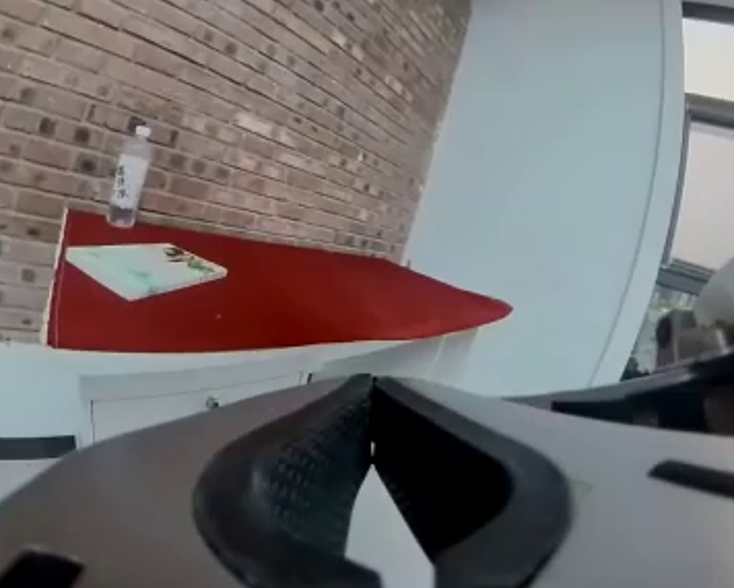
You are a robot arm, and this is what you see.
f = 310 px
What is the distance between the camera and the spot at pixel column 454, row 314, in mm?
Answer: Roughly 782 millimetres.
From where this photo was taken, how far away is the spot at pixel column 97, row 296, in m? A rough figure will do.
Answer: Roughly 0.30 metres.
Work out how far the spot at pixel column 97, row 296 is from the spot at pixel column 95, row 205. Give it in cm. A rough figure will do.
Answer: Approximately 51 centimetres.
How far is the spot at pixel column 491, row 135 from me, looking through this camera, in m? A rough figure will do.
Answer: Around 1.34 metres.
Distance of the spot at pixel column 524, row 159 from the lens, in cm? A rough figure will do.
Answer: Depth: 126 centimetres.
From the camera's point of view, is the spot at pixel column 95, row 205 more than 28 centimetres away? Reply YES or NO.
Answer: YES
